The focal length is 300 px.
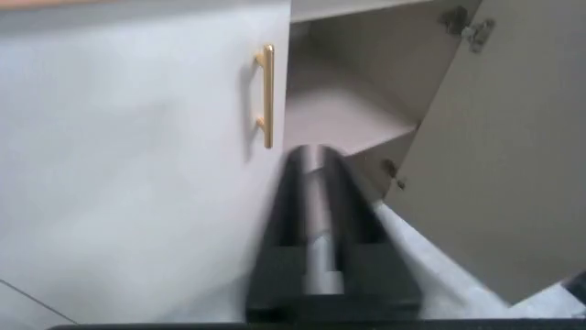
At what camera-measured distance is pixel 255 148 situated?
1.456ft

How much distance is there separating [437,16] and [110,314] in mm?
849

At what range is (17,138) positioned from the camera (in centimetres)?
25.5

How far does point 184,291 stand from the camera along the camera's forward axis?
25.62 inches

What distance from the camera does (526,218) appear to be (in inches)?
23.69

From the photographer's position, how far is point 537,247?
2.003 ft

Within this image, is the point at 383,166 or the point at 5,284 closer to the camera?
the point at 5,284

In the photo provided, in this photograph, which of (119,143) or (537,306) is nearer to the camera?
(119,143)

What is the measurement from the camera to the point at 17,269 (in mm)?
358

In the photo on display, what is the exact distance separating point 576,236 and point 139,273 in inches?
31.48

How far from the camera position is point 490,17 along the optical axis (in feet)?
1.621

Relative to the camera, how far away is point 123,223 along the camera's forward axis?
401 millimetres

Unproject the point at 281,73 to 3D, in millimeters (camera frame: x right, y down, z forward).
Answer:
(-13, -116, 371)

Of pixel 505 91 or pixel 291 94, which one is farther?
pixel 291 94

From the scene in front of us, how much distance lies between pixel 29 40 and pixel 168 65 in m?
0.101

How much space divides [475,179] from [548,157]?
142mm

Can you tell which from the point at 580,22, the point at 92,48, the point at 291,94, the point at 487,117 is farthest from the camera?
the point at 291,94

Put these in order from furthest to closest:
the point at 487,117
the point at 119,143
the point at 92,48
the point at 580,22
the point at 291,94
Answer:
the point at 291,94
the point at 487,117
the point at 580,22
the point at 119,143
the point at 92,48

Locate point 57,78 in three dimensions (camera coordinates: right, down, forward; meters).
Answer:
(-0.191, -0.072, 0.239)

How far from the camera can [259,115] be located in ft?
1.330

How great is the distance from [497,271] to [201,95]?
31.05 inches

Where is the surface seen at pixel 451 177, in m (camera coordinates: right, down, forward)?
(0.374, 0.024, 0.690)

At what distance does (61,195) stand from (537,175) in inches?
29.47
